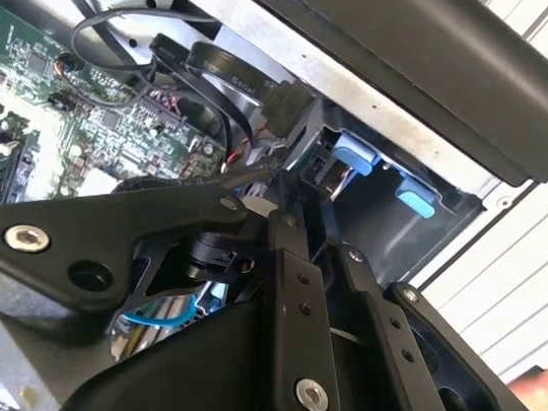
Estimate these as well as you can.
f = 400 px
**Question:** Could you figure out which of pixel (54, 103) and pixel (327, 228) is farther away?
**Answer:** pixel (54, 103)

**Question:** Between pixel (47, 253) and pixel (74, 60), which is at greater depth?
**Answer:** pixel (74, 60)

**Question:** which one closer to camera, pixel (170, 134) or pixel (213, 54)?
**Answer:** pixel (213, 54)

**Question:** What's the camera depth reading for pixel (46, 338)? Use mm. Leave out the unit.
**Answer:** 68

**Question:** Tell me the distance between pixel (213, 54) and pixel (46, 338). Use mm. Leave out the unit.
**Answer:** 78

